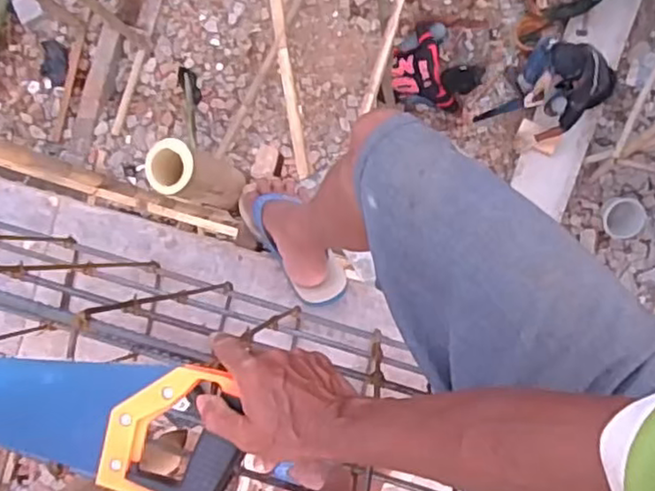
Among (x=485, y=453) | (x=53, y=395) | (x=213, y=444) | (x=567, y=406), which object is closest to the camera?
(x=567, y=406)

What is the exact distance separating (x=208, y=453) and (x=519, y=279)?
27.6 cm

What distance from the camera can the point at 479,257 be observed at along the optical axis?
1.632 feet

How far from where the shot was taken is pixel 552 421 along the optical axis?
324mm

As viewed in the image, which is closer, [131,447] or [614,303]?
[614,303]

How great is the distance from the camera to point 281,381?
49.9 cm

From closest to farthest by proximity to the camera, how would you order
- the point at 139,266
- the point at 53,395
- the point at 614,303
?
the point at 614,303 < the point at 53,395 < the point at 139,266

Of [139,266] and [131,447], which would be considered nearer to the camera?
[131,447]

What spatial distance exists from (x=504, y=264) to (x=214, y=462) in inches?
10.71

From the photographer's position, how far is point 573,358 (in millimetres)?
451

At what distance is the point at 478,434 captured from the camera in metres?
0.363

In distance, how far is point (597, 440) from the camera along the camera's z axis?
0.992ft

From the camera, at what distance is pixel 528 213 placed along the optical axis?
50.6 cm

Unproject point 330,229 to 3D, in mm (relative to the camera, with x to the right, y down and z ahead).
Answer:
(5, -24, 981)

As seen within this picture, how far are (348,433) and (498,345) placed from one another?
12.9cm

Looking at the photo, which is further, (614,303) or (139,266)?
(139,266)

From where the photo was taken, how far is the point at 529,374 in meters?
0.465

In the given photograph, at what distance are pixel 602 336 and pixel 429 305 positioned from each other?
0.144m

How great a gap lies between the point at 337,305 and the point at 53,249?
48.4 centimetres

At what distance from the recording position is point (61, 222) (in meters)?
1.127

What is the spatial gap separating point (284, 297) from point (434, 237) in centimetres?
53.9

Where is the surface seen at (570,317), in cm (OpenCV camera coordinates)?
(17.4, 5.2, 46.0)

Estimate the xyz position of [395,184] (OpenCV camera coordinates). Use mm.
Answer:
(58, -51, 553)
